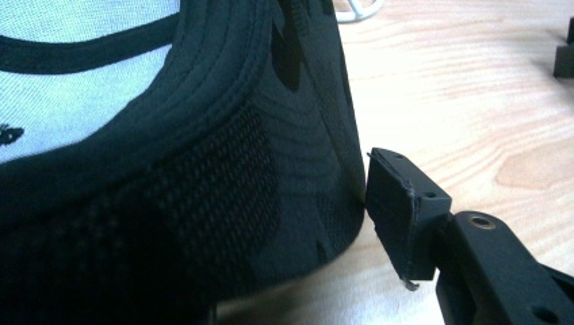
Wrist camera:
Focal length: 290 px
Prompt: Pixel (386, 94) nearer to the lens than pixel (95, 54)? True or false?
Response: false

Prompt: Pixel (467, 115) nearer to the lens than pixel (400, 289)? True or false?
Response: false

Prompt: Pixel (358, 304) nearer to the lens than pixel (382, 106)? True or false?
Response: true

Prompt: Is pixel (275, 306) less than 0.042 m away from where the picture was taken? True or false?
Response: false

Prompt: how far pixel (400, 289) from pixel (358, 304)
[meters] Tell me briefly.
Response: About 0.019 m, straight-line.

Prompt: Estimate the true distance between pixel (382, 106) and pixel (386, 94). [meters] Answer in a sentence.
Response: It comes to 0.011 m.

